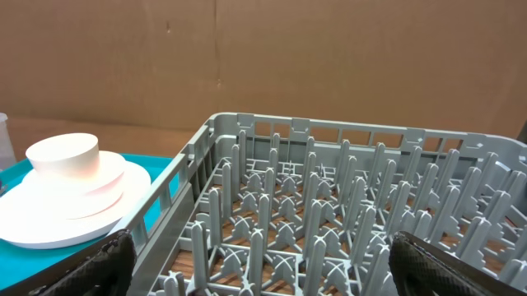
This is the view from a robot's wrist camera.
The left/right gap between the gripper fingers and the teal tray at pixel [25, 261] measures 10 inches left.
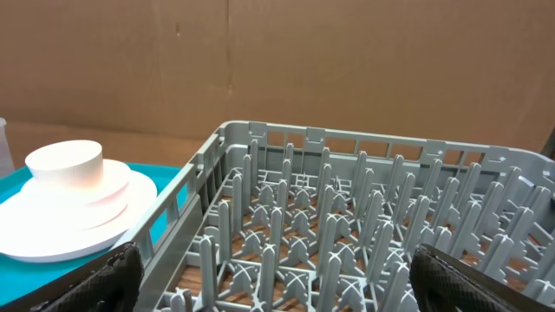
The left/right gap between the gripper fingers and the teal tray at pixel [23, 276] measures 10 inches left.
